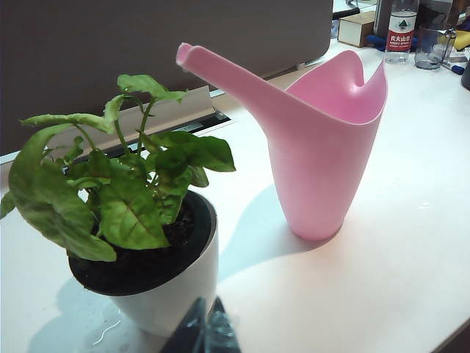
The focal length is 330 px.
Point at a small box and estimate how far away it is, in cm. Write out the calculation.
Position in the image: (356, 27)
Endpoints: (339, 26), (372, 29)
Apparent size = √((372 - 339)² + (29 - 26)²) = 33 px
True size ≈ 11.3 cm
Distance = focal length · true size / apparent size = 330 · 11.3 / 33 = 113.0 cm
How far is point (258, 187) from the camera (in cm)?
56.1
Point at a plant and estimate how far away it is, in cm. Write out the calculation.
Position in the image: (136, 193)
Endpoints: (46, 114), (170, 223)
Apparent size = √((170 - 46)² + (223 - 114)²) = 165 px
True size ≈ 12.2 cm
Distance = focal length · true size / apparent size = 330 · 12.2 / 165 = 24.4 cm
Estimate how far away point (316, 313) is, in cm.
37.5
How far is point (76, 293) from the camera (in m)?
0.423
